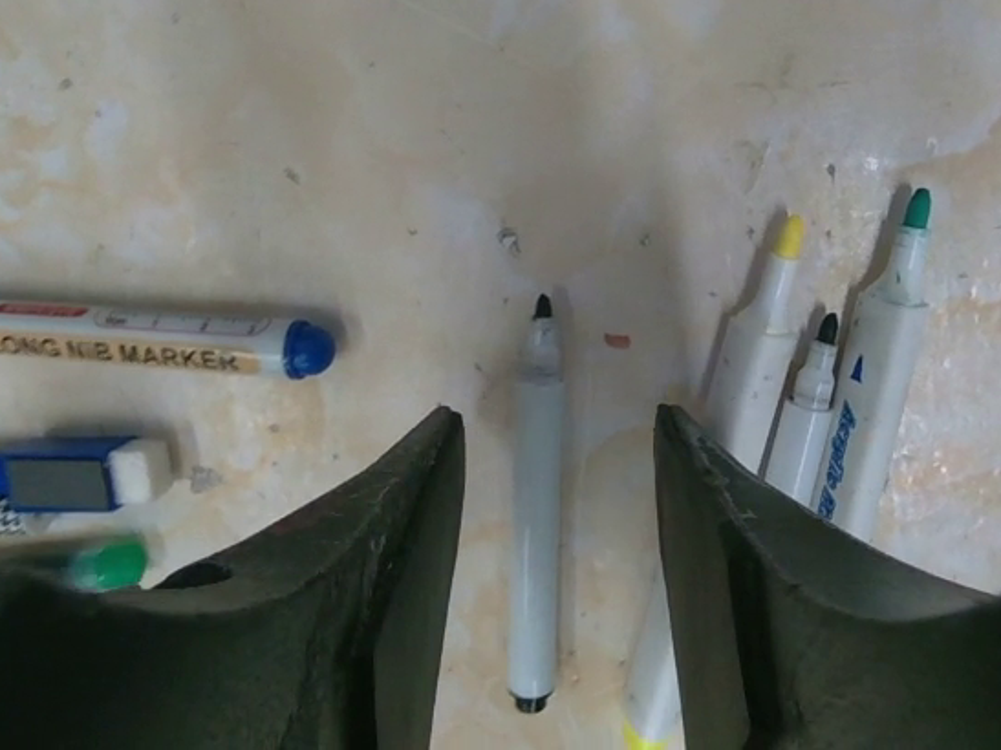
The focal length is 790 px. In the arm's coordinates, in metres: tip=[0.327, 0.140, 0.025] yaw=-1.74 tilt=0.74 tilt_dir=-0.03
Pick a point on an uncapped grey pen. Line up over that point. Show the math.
Uncapped grey pen: pixel (535, 513)
Spot straight below the gripper: (563, 417)
Error right in the picture ≈ -0.007 m
Error up in the picture ≈ -0.020 m
Picture right, in the arm's axes = (cos(yaw), sin(yaw)) = (cos(-1.74), sin(-1.74)) = (-0.168, -0.986)
Picture up, in the arm's axes = (-sin(yaw), cos(yaw)) = (0.986, -0.168)
Move = error right × picture right + error up × picture up = -0.007 × (-0.168, -0.986) + (-0.020) × (0.986, -0.168) = (-0.019, 0.010) m
Goal = tip + move = (0.327, 0.140) + (-0.019, 0.010) = (0.308, 0.150) m
Length of the move = √((-0.019)² + 0.010²) = 0.021 m
Lined up already (within 0.02 m)? 0.021 ≥ 0.02, so no
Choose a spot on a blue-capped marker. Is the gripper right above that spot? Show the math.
Blue-capped marker: pixel (79, 330)
Spot straight below the gripper: (563, 417)
Error right in the picture ≈ -0.093 m
Error up in the picture ≈ 0.017 m
Picture right, in the arm's axes = (cos(yaw), sin(yaw)) = (cos(-1.74), sin(-1.74)) = (-0.168, -0.986)
Picture up, in the arm's axes = (-sin(yaw), cos(yaw)) = (0.986, -0.168)
Move = error right × picture right + error up × picture up = -0.093 × (-0.168, -0.986) + 0.017 × (0.986, -0.168) = (0.032, 0.089) m
Goal = tip + move = (0.327, 0.140) + (0.032, 0.089) = (0.359, 0.229) m
Length of the move = √(0.032² + 0.089²) = 0.095 m
Lined up (within 0.02 m)? 0.095 ≥ 0.02, so no
